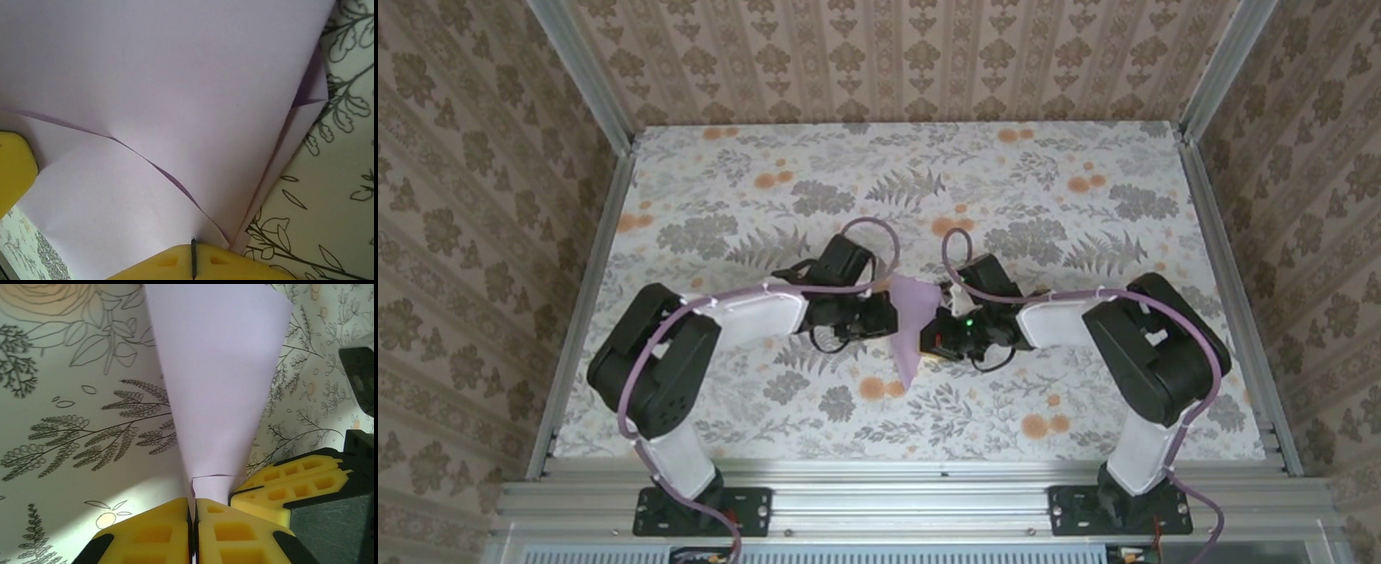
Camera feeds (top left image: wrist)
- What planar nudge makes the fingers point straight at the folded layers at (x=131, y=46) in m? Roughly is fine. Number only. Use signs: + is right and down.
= (-0.01, -0.06)
